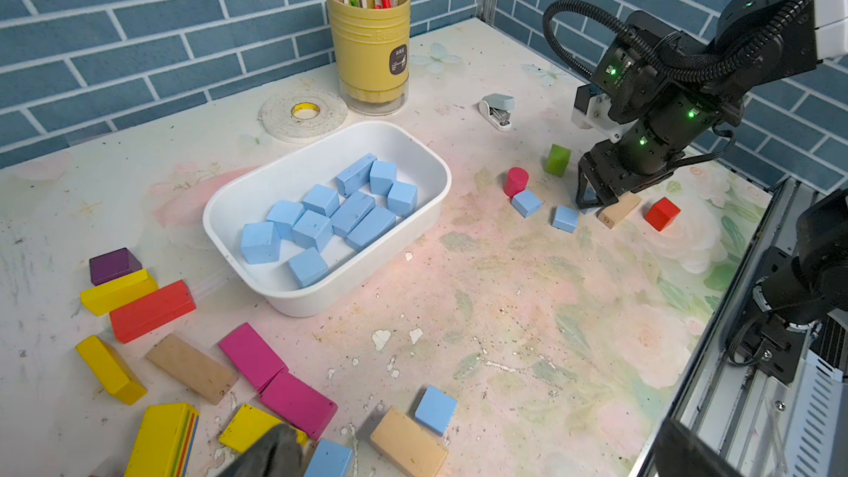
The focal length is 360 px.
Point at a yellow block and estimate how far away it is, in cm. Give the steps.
Pixel: (115, 375)
Opposite edges: (87, 338), (135, 401)
Apparent span = sqrt((135 - 87)**2 + (401 - 338)**2) = 79 px
Physical span ~ 6.7 cm
Distance from the camera = focal length * physical span / apparent span = 360 * 6.7 / 79 = 30.5 cm
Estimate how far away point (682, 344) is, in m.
0.423
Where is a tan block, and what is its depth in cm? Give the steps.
Pixel: (401, 438)
Opposite edges: (380, 421), (438, 472)
Apparent span = sqrt((438 - 380)**2 + (472 - 421)**2) = 77 px
Physical span ~ 5.9 cm
Distance from the camera = focal length * physical span / apparent span = 360 * 5.9 / 77 = 27.6 cm
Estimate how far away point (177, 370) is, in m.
0.318
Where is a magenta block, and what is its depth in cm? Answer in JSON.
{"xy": [242, 346], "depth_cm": 33.4}
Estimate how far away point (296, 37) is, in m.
0.610
